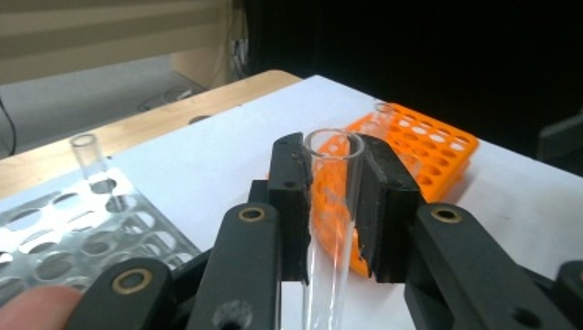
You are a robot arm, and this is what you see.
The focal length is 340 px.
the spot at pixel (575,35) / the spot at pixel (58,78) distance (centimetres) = 244
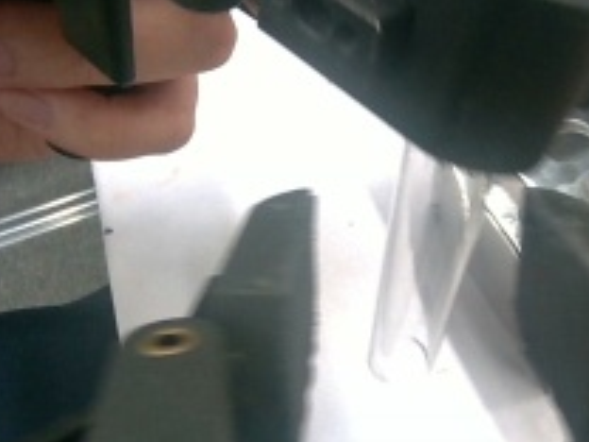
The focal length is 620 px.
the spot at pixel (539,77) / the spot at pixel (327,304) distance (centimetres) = 18
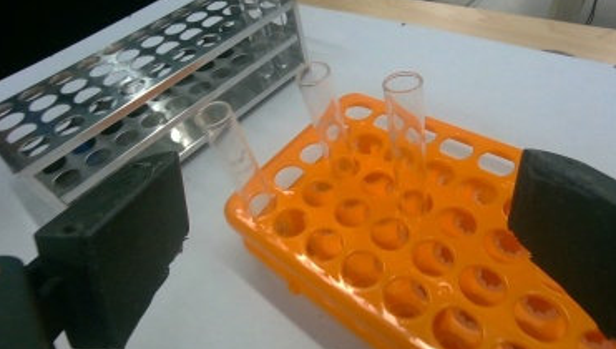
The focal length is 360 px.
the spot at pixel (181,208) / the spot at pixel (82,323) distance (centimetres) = 3
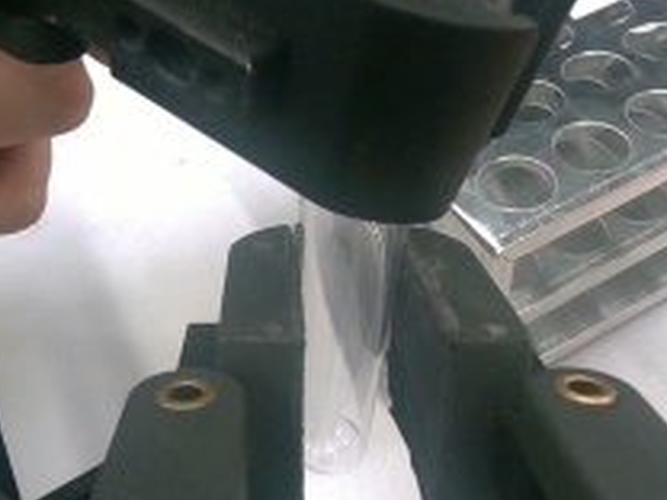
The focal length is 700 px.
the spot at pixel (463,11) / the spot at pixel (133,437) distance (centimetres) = 5
